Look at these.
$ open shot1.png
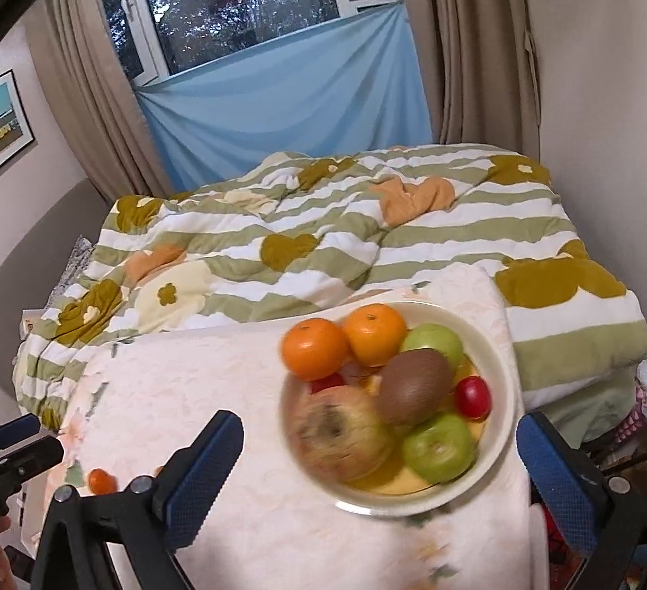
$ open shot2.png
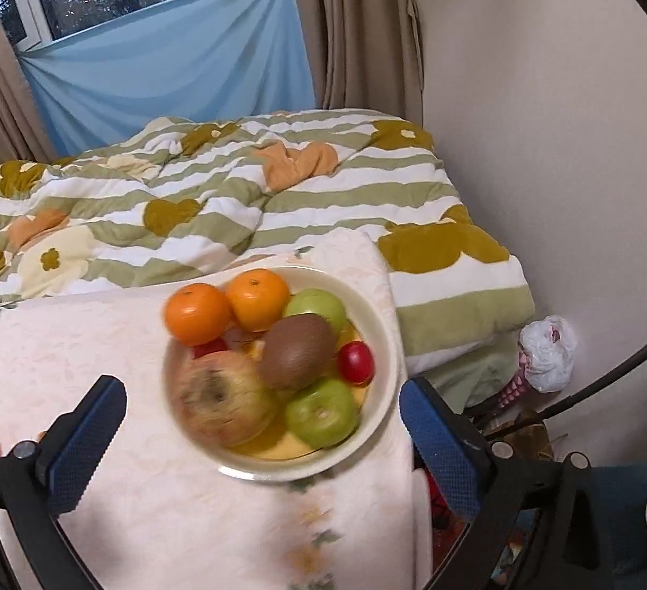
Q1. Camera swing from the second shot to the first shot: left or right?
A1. left

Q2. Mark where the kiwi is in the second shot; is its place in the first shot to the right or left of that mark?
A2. right

